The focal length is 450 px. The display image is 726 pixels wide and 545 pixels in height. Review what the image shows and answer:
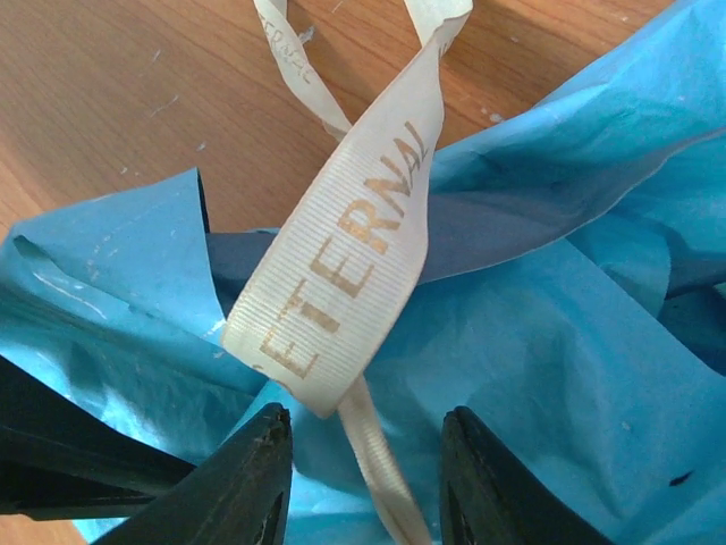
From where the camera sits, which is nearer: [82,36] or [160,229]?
[160,229]

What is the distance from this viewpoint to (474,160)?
0.13m

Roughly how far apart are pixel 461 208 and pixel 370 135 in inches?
1.85

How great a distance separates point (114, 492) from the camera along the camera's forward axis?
128 mm

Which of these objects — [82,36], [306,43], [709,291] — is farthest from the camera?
[82,36]

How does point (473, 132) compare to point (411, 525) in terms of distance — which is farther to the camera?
point (473, 132)

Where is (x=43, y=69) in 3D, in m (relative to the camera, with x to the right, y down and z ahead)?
(-0.203, -0.127, 0.279)

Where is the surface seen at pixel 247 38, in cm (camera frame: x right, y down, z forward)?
(-5.5, -11.1, 21.0)

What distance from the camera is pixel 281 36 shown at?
0.618 feet

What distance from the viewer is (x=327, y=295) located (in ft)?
0.25

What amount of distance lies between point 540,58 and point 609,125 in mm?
53

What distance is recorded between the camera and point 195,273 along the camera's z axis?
0.10 meters

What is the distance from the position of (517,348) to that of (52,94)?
1.014 ft

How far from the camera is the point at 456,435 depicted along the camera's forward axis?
7.9cm

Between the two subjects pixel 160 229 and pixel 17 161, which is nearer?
pixel 160 229

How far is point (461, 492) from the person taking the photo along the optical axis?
0.251 ft

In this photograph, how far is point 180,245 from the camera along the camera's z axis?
0.328ft

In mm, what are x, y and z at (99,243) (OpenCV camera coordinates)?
(-60, -6, 100)

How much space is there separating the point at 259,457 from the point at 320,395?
1.4 centimetres

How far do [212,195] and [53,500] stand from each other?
0.13 metres

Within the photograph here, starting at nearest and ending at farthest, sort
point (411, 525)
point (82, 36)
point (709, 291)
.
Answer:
1. point (411, 525)
2. point (709, 291)
3. point (82, 36)

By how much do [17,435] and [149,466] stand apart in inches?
1.23

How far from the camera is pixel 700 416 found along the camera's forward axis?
0.10 m
